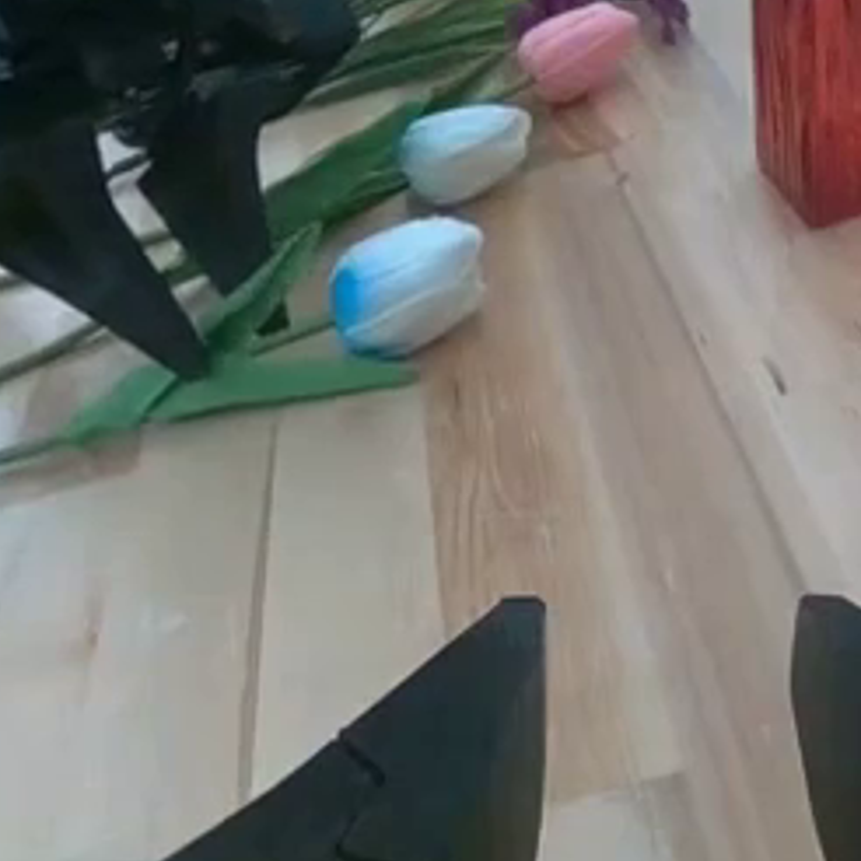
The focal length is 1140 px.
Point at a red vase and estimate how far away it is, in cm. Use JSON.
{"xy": [859, 120], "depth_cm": 32.9}
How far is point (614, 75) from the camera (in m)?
0.463
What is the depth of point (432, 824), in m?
0.063
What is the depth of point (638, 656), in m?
0.237
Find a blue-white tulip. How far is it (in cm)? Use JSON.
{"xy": [407, 274], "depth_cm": 33.5}
